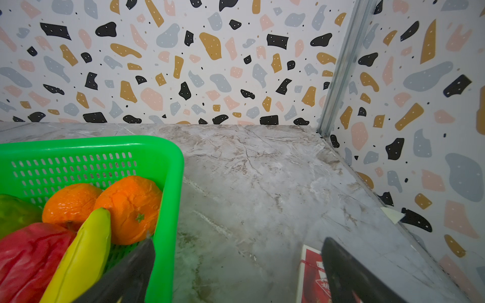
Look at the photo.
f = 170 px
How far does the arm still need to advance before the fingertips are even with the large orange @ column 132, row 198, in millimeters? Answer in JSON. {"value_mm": 77}
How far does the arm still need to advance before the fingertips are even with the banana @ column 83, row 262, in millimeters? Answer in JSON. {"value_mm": 26}
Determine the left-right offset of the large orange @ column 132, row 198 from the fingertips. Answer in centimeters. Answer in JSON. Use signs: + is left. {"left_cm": 11.0}
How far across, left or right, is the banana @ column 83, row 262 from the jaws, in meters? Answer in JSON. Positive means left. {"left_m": 0.127}
